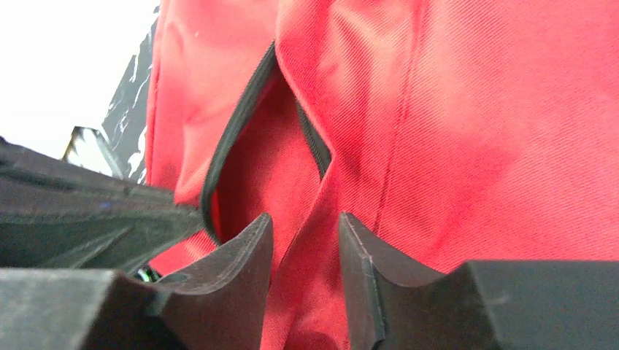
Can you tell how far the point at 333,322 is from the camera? 163 millimeters.
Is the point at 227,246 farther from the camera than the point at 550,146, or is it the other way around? The point at 550,146.
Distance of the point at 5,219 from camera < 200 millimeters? Yes.
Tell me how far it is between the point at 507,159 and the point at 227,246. 121 millimeters.
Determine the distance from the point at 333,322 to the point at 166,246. 93 millimeters.
